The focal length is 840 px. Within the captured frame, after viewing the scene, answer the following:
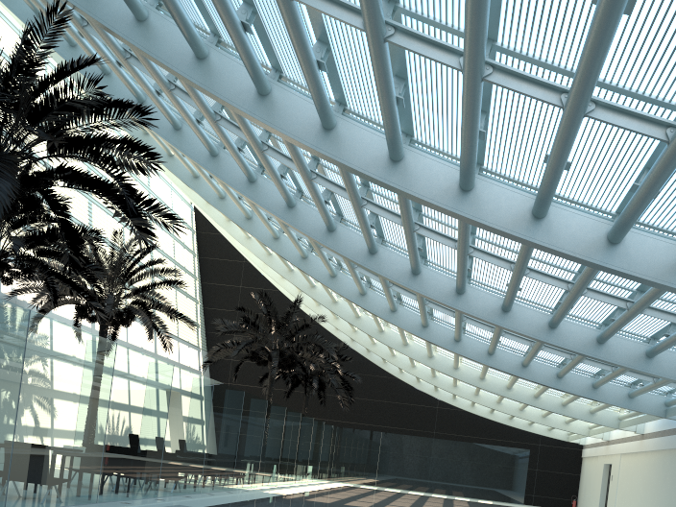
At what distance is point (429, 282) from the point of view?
16705 mm

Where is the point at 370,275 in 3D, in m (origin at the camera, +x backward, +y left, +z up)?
(-20.15, -0.76, -0.52)

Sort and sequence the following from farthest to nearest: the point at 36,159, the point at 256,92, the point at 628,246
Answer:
the point at 36,159 > the point at 256,92 > the point at 628,246

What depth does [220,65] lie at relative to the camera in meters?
11.6

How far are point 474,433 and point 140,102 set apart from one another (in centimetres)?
2660

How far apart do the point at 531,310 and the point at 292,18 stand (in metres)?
9.28

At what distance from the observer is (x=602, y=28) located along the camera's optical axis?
6.29 meters

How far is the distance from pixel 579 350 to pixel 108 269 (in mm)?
14568

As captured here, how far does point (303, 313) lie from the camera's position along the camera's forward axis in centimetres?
4249

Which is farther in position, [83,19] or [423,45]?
[83,19]

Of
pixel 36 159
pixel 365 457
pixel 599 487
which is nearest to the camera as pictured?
pixel 36 159

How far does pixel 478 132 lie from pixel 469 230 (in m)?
3.47

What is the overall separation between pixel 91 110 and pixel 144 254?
12248 millimetres

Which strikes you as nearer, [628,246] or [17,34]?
[628,246]

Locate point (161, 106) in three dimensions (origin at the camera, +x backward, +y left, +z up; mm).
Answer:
(-17143, 3338, 2699)

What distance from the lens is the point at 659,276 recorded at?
10.2 meters

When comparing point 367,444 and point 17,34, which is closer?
point 17,34

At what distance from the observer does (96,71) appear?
18.7 m

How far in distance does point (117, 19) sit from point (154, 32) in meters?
0.52

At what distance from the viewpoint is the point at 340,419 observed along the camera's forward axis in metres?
40.9

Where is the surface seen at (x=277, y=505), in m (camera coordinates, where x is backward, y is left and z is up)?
(-18.46, 1.40, -5.66)

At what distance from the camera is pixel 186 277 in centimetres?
4120

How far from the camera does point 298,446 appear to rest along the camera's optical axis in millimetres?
30041
